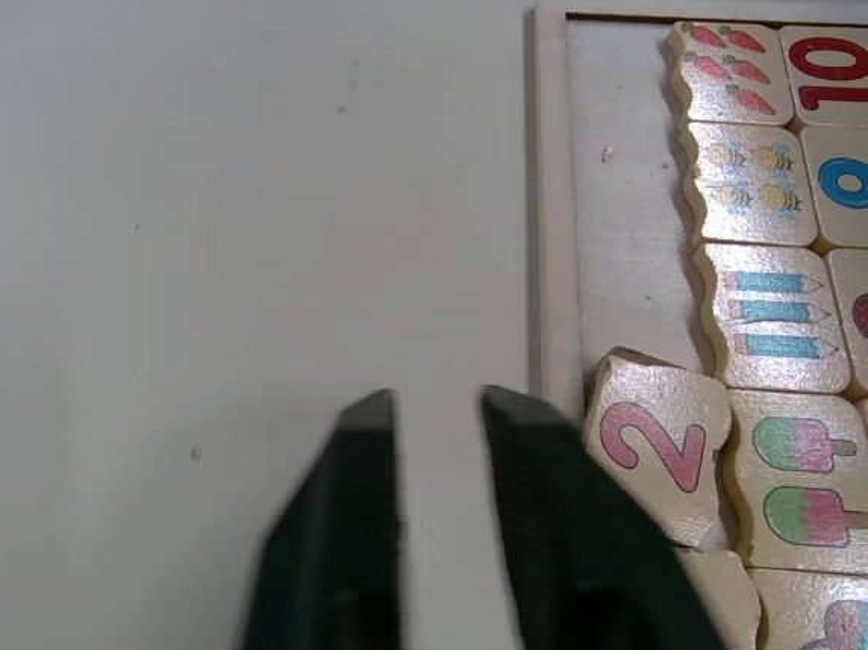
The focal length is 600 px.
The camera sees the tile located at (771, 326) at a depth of 0.131 m.
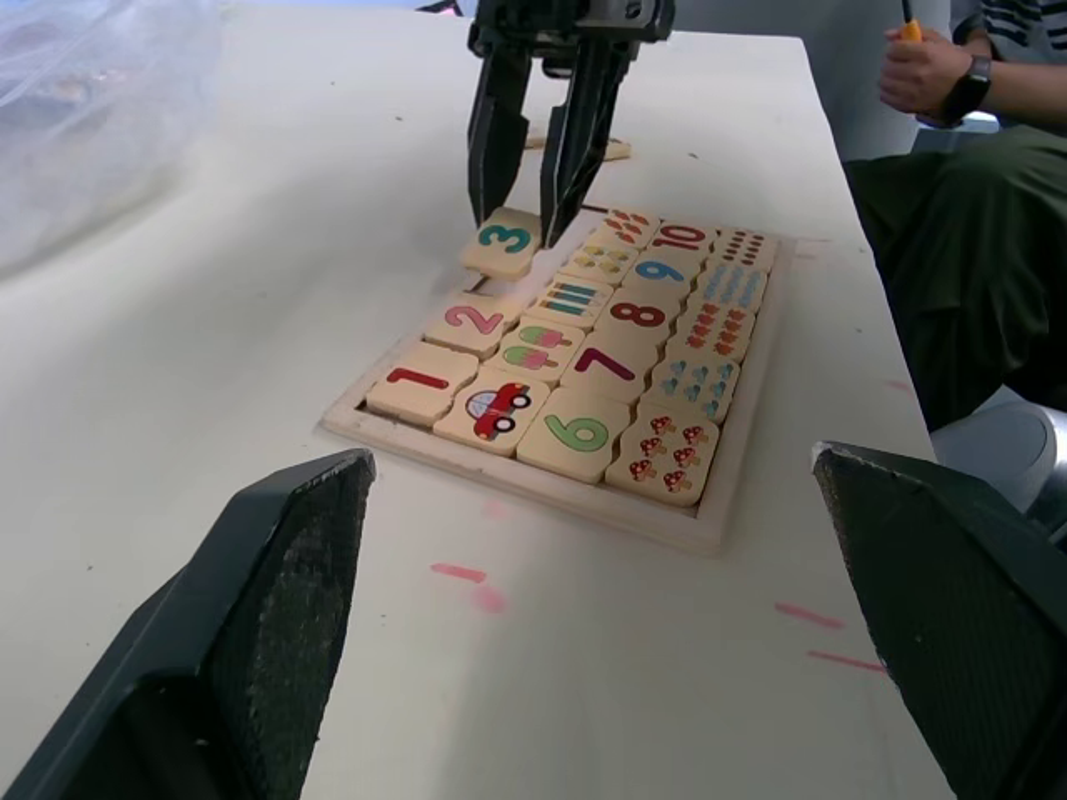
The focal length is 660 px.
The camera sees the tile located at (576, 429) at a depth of 0.207 m.
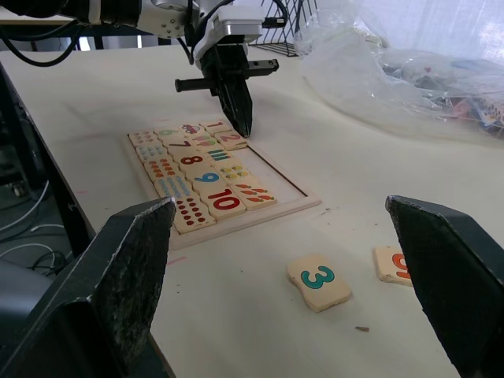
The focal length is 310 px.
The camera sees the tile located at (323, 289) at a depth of 0.183 m.
